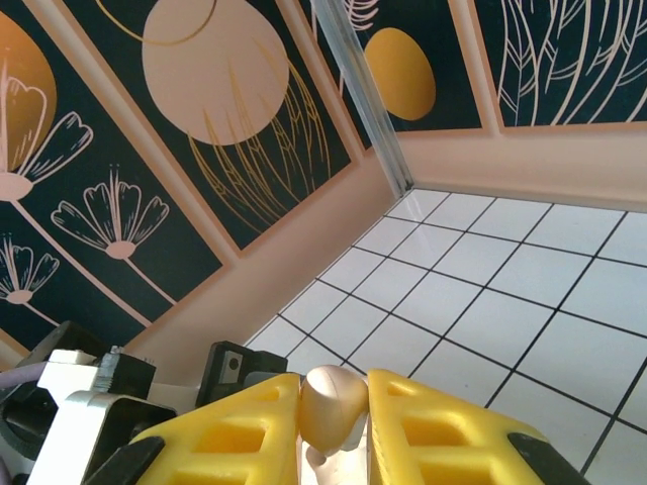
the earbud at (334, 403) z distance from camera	81 mm
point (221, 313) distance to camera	753 mm
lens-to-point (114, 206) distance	625 mm
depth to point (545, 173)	662 mm
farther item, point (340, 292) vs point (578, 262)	point (340, 292)
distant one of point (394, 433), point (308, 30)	point (308, 30)
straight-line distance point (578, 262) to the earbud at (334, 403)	553 mm
